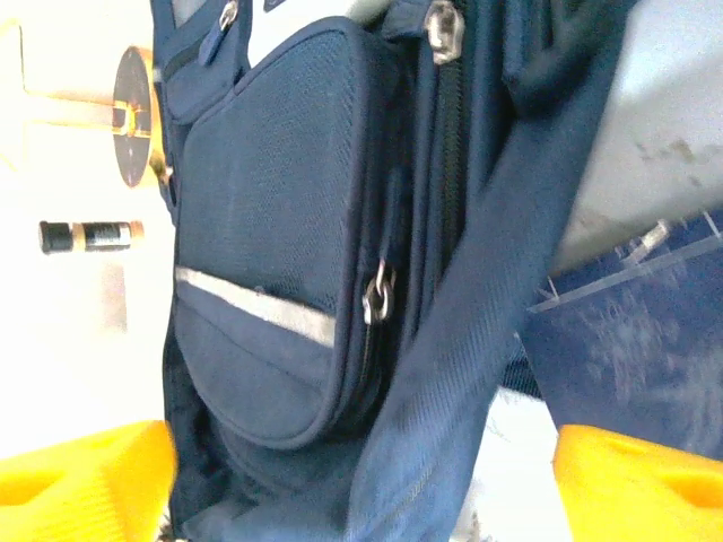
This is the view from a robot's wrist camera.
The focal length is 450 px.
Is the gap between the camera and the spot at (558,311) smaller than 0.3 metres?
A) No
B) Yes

B) Yes

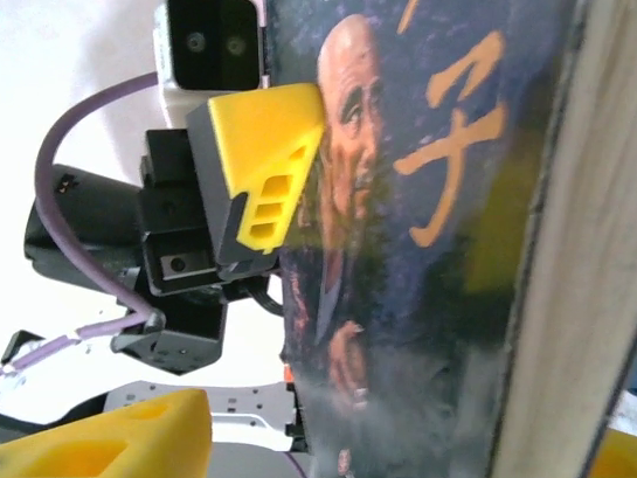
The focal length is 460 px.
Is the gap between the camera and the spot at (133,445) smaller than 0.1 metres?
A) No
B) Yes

B) Yes

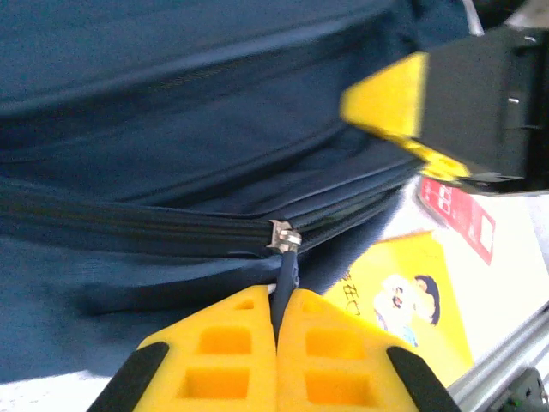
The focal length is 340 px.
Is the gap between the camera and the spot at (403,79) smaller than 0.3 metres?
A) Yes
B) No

A) Yes

